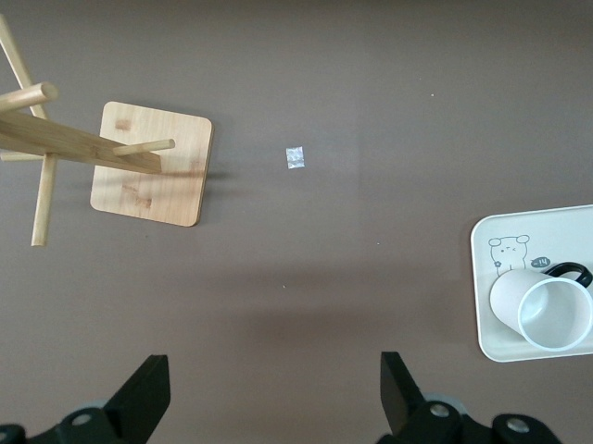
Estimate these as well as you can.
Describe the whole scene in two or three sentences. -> A plain grey-brown surface is seen from above, with a wooden rack with pegs on the left and a white tray holding a white mug on the right. A small pale, shiny scrap lies between them. Two black gripper fingers reach in from the bottom edge.
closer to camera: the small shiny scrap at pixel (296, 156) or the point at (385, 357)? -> Should be the point at (385, 357).
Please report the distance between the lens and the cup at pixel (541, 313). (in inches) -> About 20.7 inches from the camera.
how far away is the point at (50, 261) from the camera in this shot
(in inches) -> Around 21.3 inches.
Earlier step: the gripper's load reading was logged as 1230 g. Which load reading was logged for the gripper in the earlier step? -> The logged load reading was 1230 g.
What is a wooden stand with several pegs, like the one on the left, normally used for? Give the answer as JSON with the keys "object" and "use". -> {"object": "wooden stand with pegs", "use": "hanging things such as mugs"}
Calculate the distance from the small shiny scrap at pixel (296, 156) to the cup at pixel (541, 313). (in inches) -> They're about 16.9 inches apart.
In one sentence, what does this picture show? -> It shows a tabletop-like surface with a wooden peg stand, a white mug on a tray and a small scrap, viewed from above with black gripper fingers in the foreground.
